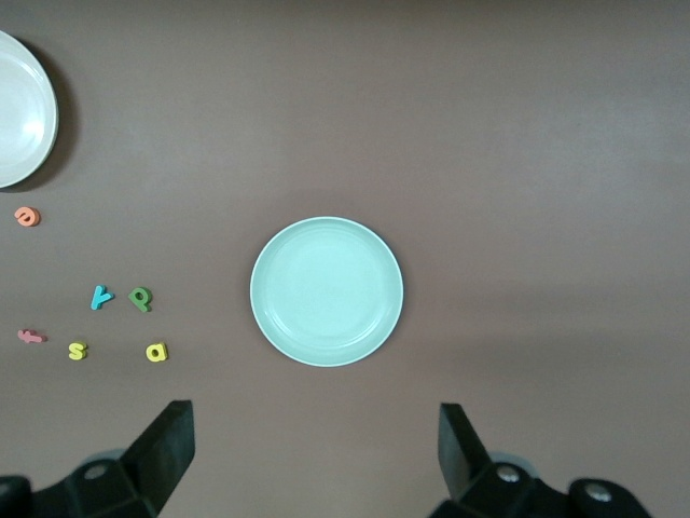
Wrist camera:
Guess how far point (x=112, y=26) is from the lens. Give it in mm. Approximately 527 mm.
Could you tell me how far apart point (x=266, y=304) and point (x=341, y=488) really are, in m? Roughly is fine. Approximately 0.29 m.
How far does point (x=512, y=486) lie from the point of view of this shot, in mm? Approximately 99 mm.
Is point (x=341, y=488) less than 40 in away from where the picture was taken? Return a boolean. True
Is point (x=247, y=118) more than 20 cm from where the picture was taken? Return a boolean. True
